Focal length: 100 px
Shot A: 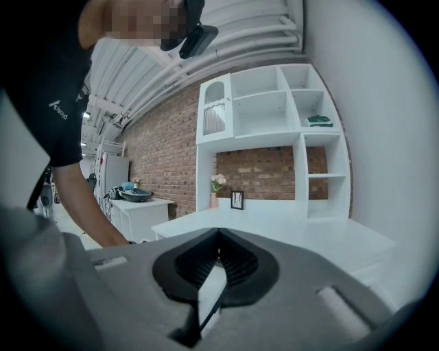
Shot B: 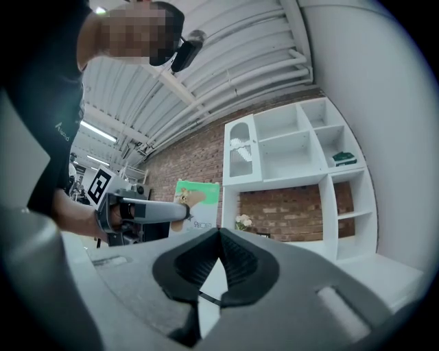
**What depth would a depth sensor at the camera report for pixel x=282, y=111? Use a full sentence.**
The estimated depth of pixel x=282, y=111 from the camera is 31.5 in.

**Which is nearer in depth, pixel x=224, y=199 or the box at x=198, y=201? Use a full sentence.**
The nearer to the camera, of pixel x=224, y=199 and the box at x=198, y=201, is the box at x=198, y=201.

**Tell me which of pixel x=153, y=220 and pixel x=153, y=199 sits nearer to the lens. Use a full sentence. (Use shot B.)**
Weighing pixel x=153, y=220 against pixel x=153, y=199 for camera distance, the nearer is pixel x=153, y=220.

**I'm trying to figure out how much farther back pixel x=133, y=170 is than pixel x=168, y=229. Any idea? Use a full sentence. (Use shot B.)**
The depth gap between pixel x=168, y=229 and the farther pixel x=133, y=170 is 88.7 in.

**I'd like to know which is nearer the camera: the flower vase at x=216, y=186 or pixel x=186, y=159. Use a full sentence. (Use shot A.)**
The flower vase at x=216, y=186 and pixel x=186, y=159 differ in depth, and the closer of them is the flower vase at x=216, y=186.

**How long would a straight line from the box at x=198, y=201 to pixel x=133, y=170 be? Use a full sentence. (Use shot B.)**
In the real scene, the box at x=198, y=201 and pixel x=133, y=170 are separated by 129.5 in, point to point.

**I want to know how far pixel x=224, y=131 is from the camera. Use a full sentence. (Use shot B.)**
The distance between the camera and pixel x=224, y=131 comes out to 61.1 in.

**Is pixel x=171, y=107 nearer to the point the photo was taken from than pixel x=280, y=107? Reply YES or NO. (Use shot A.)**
NO

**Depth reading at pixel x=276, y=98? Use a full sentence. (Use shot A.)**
The distance between the camera and pixel x=276, y=98 comes out to 24.9 in.

